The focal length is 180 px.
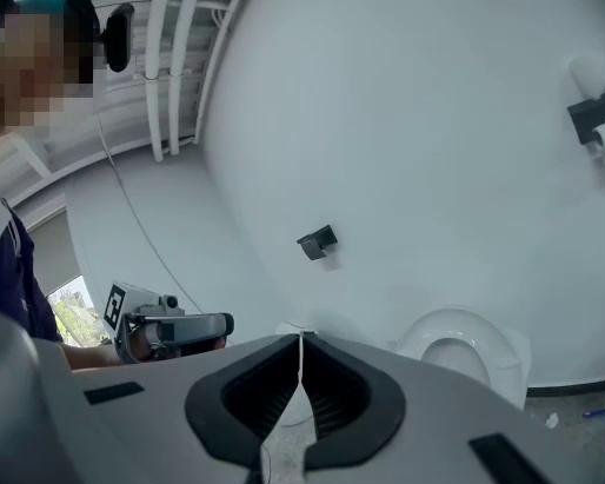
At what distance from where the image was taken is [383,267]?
726 mm

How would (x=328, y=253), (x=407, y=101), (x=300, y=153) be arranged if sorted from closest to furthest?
1. (x=407, y=101)
2. (x=300, y=153)
3. (x=328, y=253)

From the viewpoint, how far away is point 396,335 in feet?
2.626

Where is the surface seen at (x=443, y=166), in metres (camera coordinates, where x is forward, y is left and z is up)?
(0.422, -0.411, 0.223)

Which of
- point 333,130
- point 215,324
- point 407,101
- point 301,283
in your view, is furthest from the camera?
point 301,283

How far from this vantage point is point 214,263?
155.4 cm

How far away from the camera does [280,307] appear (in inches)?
68.88

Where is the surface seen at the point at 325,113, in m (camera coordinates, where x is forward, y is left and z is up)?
(0.617, -0.092, 0.508)

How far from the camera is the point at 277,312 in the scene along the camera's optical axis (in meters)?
1.726

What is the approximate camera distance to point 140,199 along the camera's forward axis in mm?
1304

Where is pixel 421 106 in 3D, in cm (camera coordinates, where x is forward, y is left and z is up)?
(38.8, -34.6, 39.4)

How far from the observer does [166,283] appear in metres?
1.293

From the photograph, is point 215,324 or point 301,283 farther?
point 301,283

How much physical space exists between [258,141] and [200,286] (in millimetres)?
1283

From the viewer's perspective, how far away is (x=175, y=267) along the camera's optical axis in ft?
4.479

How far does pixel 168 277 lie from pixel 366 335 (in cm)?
161.3

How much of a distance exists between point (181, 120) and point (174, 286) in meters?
1.664

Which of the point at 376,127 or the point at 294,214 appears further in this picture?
the point at 294,214

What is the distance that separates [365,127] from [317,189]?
0.346 meters

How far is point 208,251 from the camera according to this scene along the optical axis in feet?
5.091

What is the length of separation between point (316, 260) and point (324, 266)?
0.063 m

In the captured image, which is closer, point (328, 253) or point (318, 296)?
point (328, 253)

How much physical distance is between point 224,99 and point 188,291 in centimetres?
157.8
